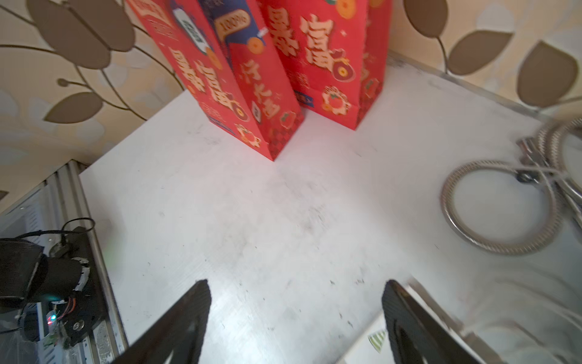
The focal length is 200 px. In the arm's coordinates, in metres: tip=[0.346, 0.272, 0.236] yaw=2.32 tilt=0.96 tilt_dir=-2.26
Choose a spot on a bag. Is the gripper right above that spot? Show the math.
Bag: pixel (217, 48)
Going straight down, the gripper lands at: (326, 294)
Offset right in the image ≈ -0.097 m
Offset up in the image ≈ 0.229 m
Image right, in the arm's axes = (cos(yaw), sin(yaw)) = (cos(2.32), sin(2.32)) = (-0.681, 0.732)
Image up, in the arm's axes = (-sin(yaw), cos(yaw)) = (-0.732, -0.681)
Move = offset right × image right + offset up × image up = -0.097 × (-0.681, 0.732) + 0.229 × (-0.732, -0.681) = (-0.102, -0.227) m
Goal = tip + move = (0.346, 0.272) + (-0.102, -0.227) = (0.244, 0.045) m
Length of the move = √((-0.102)² + (-0.227)²) = 0.249 m
Lined up (within 0.02 m)? 0.249 ≥ 0.02, so no
